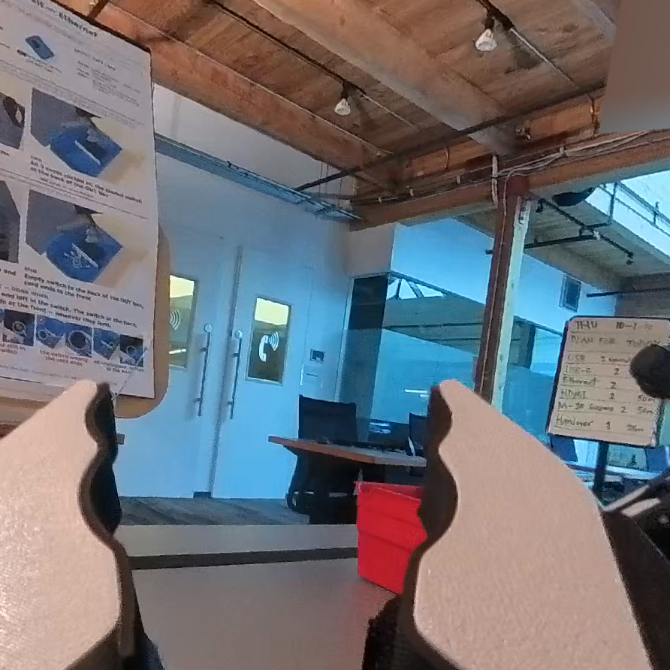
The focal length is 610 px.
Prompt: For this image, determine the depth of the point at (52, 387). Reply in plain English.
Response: Roughly 21.1 inches.

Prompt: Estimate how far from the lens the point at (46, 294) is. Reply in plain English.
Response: Its depth is about 22.2 inches.

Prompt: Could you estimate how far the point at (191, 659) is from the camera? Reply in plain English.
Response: The camera is 13.9 inches from the point at (191, 659).

